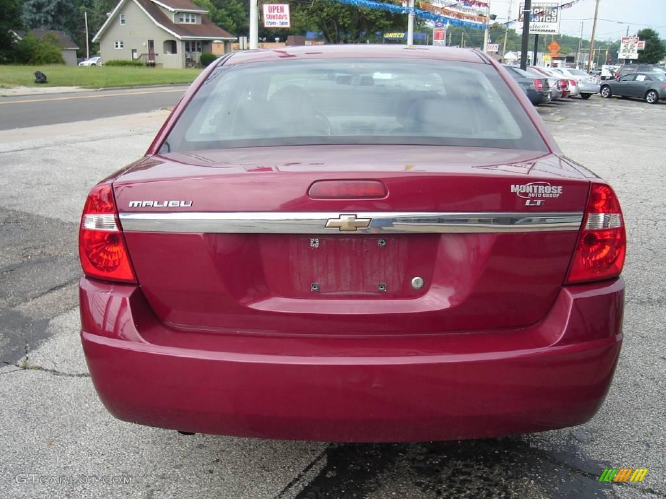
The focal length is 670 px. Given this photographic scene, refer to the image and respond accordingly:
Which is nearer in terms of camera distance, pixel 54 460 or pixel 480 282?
pixel 480 282

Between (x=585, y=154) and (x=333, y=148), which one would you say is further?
(x=585, y=154)

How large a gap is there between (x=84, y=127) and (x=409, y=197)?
44.8ft

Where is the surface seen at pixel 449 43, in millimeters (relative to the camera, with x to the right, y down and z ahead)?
(12538, -22178, 72062)

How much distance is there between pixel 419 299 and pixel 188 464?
4.28ft

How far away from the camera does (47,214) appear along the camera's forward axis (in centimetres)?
694

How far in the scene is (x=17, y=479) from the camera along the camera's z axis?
2705mm

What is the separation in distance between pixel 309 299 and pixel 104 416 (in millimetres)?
1520

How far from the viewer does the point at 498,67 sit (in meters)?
3.39

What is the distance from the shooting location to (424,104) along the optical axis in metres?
3.04

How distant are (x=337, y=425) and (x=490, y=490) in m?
0.83

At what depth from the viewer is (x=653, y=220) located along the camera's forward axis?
7.32 metres

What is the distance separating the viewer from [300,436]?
2.27 metres

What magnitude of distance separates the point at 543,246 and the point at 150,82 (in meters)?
34.8

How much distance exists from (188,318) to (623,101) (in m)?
35.6

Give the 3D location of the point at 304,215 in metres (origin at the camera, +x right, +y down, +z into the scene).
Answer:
(-0.09, -0.11, 2.16)

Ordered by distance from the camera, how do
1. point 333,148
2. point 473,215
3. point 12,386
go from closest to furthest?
point 473,215, point 333,148, point 12,386

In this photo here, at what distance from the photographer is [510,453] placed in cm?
291

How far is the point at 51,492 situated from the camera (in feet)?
8.64

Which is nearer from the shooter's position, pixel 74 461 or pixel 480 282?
pixel 480 282

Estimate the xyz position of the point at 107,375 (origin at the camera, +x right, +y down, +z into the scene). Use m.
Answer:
(-0.78, 0.44, 2.32)

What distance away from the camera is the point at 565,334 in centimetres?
225

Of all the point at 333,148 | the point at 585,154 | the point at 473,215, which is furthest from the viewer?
the point at 585,154
